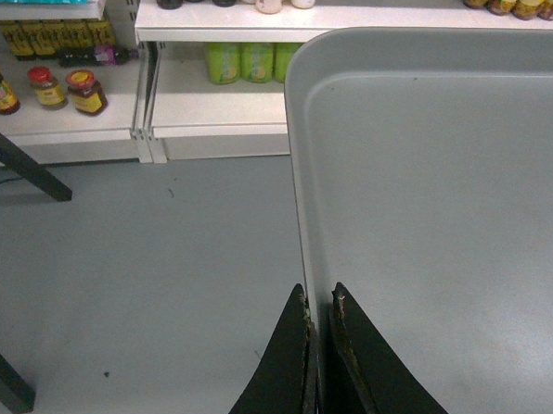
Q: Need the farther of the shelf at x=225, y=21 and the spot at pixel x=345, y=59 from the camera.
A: The shelf at x=225, y=21 is the farther one.
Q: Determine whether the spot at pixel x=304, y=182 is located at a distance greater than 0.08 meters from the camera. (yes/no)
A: yes
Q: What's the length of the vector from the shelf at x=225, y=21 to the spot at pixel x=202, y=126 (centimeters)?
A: Around 28.8 centimeters.
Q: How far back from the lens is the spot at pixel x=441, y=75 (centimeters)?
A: Depth: 15.6 centimeters.
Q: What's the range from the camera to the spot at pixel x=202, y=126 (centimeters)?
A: Depth: 109.4 centimeters.
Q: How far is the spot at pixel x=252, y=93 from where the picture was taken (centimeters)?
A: The spot at pixel x=252, y=93 sits about 119.3 centimeters away.
